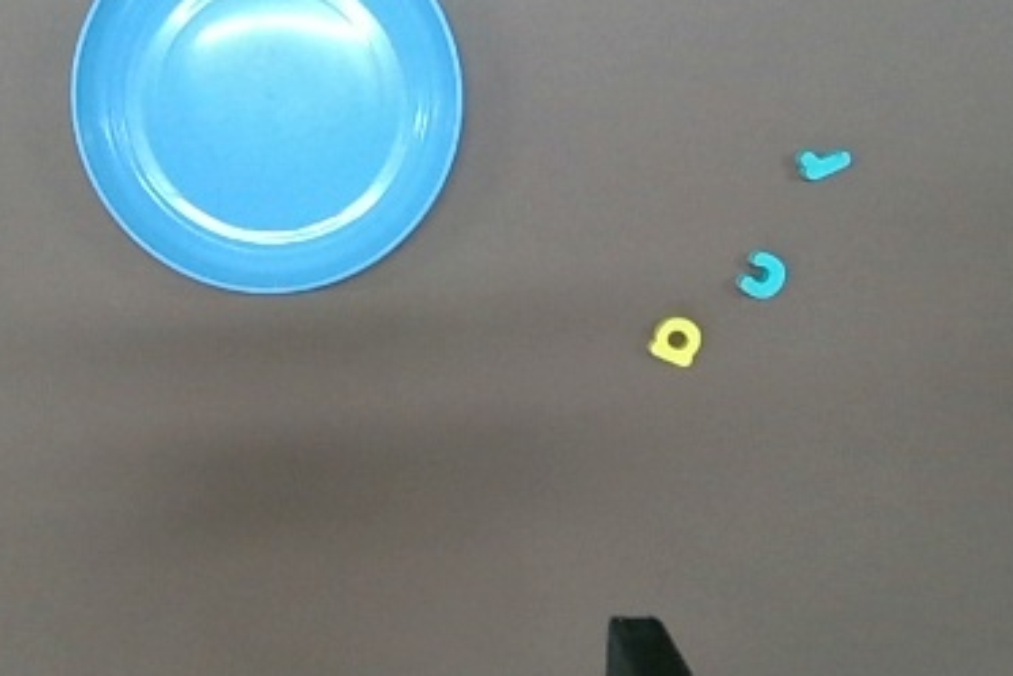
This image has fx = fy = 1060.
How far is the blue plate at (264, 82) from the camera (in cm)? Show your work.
Actual size ≈ 19.7 cm
Opposite edges: (71, 96), (460, 96)
Size in pixels = 460 − 71 = 389 px
Depth = focal length × actual size / size in pixels = 1060 × 19.7 / 389 = 53.7 cm
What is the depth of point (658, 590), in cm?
60.1
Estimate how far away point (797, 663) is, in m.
0.61
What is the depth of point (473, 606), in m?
0.60
